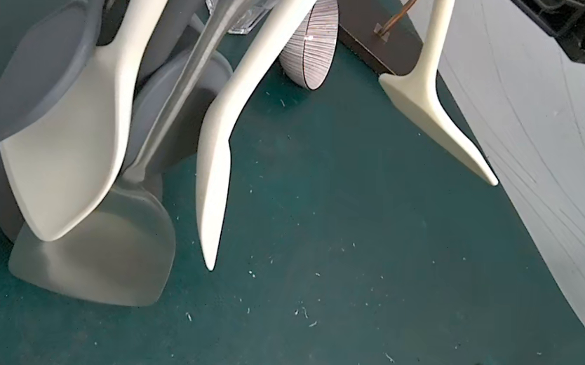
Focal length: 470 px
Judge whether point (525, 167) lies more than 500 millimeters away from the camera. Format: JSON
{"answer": true}

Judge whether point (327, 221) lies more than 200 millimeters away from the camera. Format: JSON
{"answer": true}

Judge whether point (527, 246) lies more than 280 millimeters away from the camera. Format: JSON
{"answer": true}

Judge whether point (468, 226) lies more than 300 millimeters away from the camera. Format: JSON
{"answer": true}

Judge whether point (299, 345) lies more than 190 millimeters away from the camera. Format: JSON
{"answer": true}

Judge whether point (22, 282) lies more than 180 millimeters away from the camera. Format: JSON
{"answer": true}

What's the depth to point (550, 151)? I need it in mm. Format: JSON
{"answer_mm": 721}

